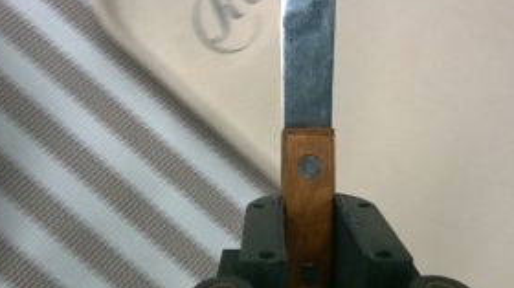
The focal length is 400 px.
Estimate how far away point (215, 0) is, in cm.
18.0
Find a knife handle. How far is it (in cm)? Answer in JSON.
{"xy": [305, 142], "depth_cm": 8.8}
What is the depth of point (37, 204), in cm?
15.4
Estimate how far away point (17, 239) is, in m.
0.151
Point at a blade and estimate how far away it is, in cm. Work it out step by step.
Position in the image: (314, 76)
Edge pixels: (283, 54), (333, 54)
Size in the image = 333 - 283 = 50 px
Actual size ≈ 1.1 cm
Distance from the camera = focal length * actual size / size in the image = 400 * 1.1 / 50 = 8.8 cm
